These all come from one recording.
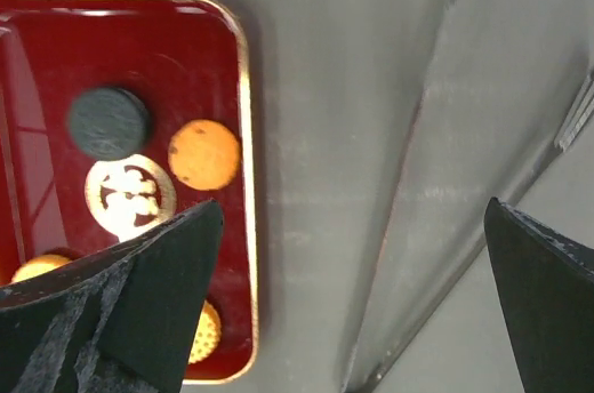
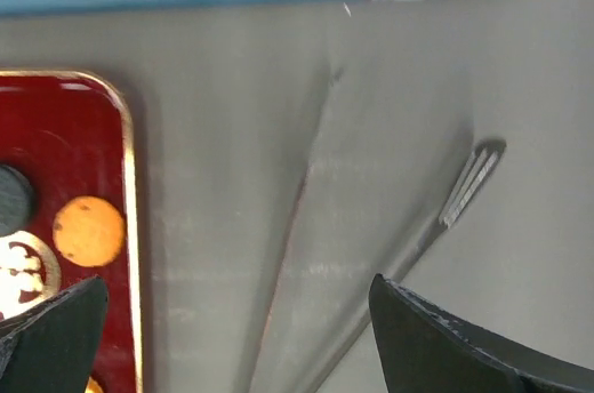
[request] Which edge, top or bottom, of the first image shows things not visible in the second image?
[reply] Bottom.
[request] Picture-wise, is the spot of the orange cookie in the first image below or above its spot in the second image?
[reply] Above.
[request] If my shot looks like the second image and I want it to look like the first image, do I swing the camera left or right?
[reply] Left.
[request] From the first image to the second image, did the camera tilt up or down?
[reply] Up.
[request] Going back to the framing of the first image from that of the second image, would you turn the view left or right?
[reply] Left.
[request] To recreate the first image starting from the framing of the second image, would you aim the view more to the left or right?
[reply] Left.
